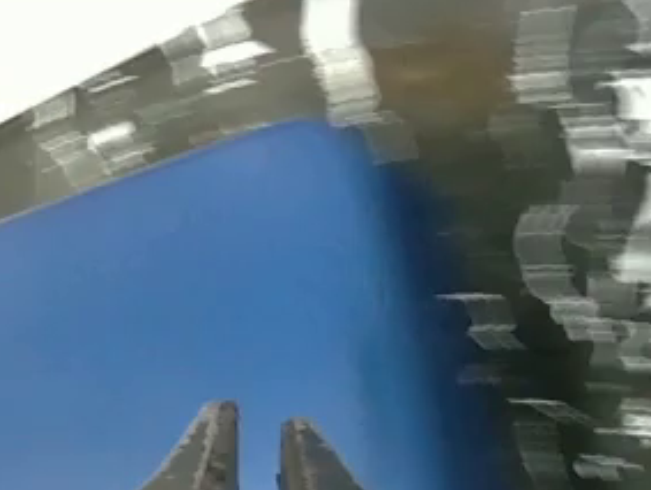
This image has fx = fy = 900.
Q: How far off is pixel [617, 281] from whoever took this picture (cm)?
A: About 25.7 cm.
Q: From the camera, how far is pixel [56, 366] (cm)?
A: Its depth is about 25.4 cm.
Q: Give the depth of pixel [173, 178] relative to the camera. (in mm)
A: The depth is 243 mm.
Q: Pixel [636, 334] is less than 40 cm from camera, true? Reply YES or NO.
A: YES
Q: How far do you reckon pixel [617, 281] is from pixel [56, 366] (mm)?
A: Approximately 161 mm.
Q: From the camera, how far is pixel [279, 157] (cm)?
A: About 23.1 cm from the camera.
